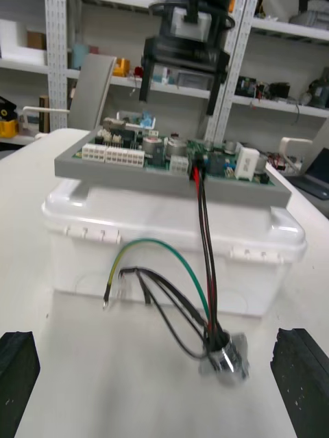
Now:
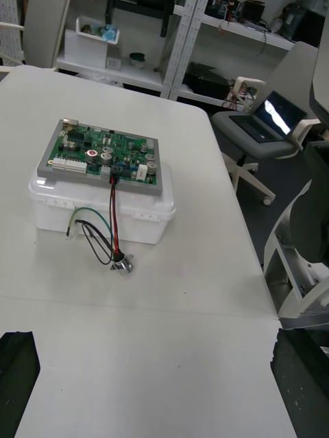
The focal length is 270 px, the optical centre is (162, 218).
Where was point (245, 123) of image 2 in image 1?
[300, 182]
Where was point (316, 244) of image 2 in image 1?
out of view
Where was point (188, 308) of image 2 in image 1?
out of view
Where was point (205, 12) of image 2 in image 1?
[235, 93]
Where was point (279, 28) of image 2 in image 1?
[309, 101]
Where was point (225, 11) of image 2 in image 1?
[254, 91]
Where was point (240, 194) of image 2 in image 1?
hidden
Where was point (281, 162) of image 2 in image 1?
out of view
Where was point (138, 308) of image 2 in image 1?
out of view
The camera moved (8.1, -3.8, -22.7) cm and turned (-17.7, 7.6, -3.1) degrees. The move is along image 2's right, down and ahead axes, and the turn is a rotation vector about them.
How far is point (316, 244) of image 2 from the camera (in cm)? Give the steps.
Match in image 1: out of view, so can't triangulate
Estimated depth ≈ 38.9 cm
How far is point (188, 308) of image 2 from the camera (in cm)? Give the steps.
Match in image 1: out of view, so can't triangulate
Estimated depth ≈ 47.8 cm
